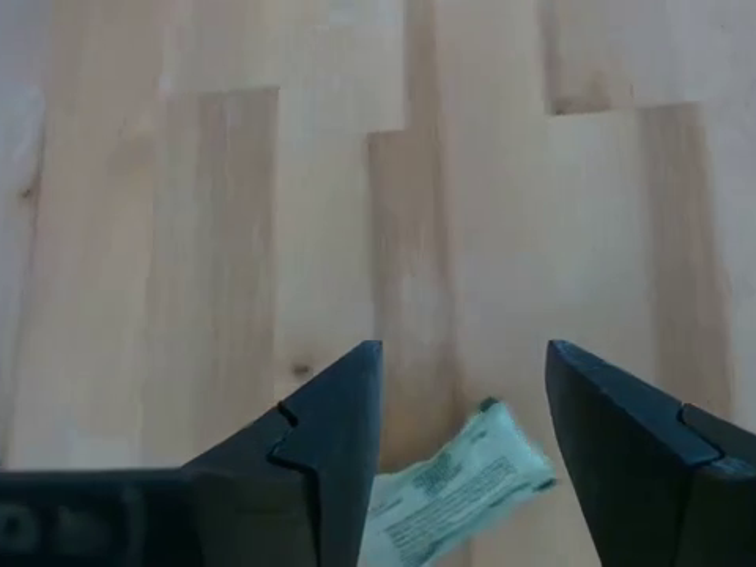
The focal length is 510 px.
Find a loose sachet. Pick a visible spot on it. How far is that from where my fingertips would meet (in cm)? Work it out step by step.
Where the fingertips would meet: pixel (475, 368), depth ≈ 10.9 cm
Loose sachet: pixel (446, 489), depth ≈ 14.0 cm
Ahead = object depth − fingertip depth = 14.0 − 10.9 = 3.1 cm
Right of the fingertips ≈ -0.5 cm
Down from the fingertips ≈ 3.8 cm
Total distance = √(ahead² + right² + down²) = √(3.1² + (-0.5)² + 3.8²) = 4.9 cm
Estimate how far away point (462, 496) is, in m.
0.14
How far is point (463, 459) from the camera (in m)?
0.14
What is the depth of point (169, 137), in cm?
17.2
